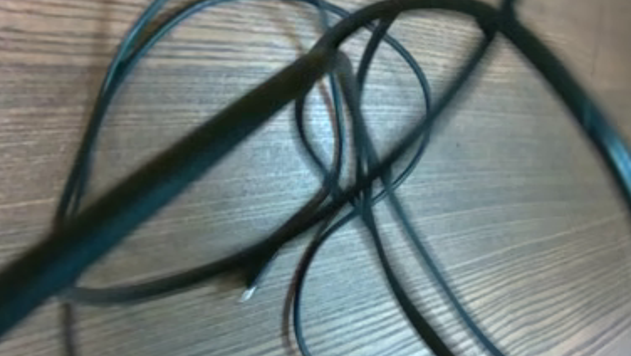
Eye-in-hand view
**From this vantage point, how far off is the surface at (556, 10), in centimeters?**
Roughly 39.6 cm

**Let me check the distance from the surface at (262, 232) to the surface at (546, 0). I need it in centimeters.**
Roughly 27.7 cm

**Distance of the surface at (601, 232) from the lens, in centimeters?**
Roughly 49.4 cm

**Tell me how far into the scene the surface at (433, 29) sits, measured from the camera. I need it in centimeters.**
Roughly 31.1 cm

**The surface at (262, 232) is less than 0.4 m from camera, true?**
Yes

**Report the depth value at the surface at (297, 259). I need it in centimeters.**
Roughly 26.4 cm

